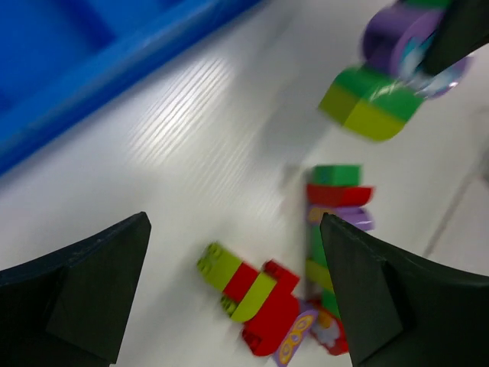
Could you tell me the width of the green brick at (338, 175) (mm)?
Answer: 18 mm
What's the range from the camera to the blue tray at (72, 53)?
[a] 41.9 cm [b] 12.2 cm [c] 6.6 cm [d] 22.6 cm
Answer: [d] 22.6 cm
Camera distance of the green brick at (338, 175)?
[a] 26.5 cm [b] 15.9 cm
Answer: [a] 26.5 cm
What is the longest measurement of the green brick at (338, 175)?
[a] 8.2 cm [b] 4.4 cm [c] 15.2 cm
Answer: [b] 4.4 cm
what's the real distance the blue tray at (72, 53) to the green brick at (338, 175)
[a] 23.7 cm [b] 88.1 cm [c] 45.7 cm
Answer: [a] 23.7 cm
